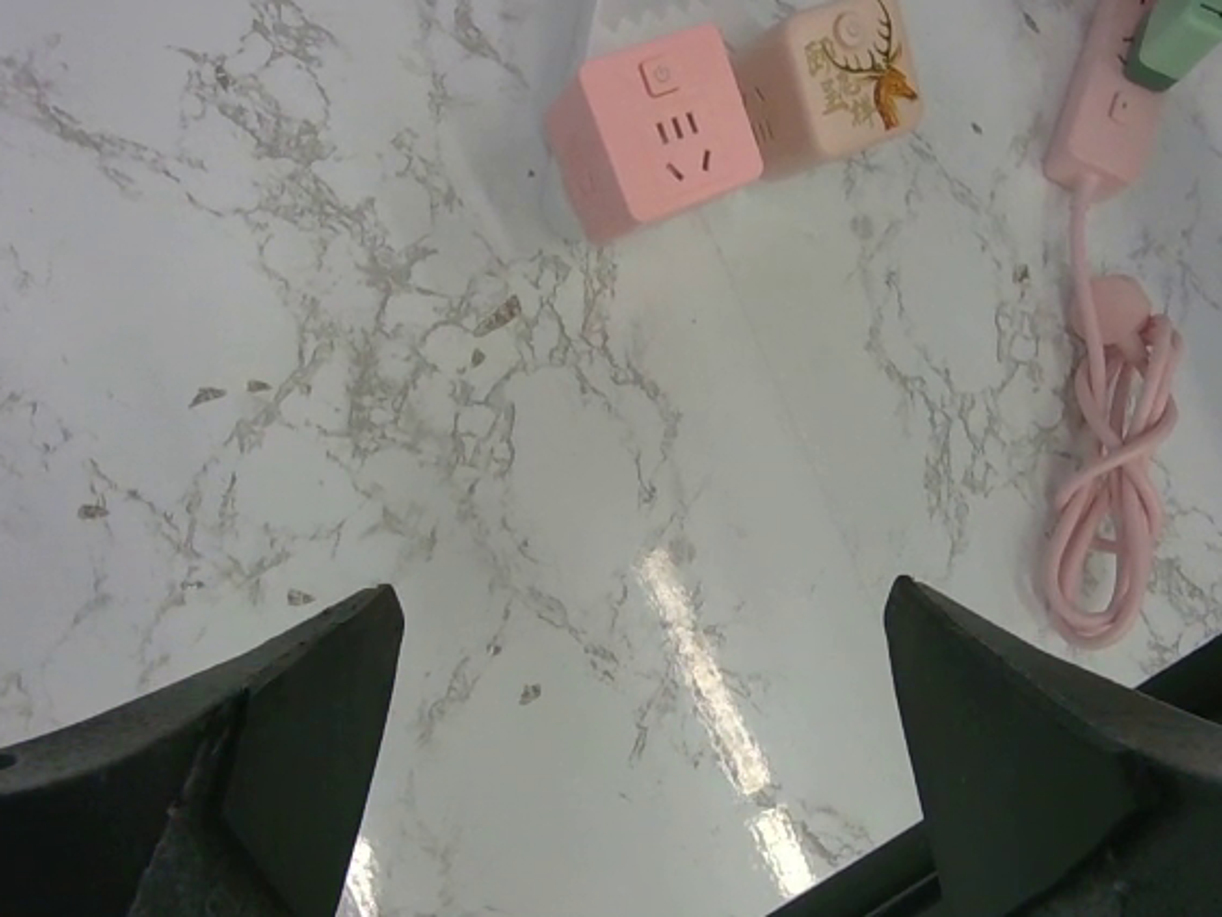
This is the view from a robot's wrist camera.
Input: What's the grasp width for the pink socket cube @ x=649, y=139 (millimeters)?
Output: 76 millimeters
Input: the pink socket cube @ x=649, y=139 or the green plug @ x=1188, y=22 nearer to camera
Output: the pink socket cube
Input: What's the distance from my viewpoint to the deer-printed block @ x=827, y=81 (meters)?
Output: 0.330 meters
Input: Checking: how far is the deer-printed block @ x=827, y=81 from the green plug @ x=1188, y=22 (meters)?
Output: 0.238 meters
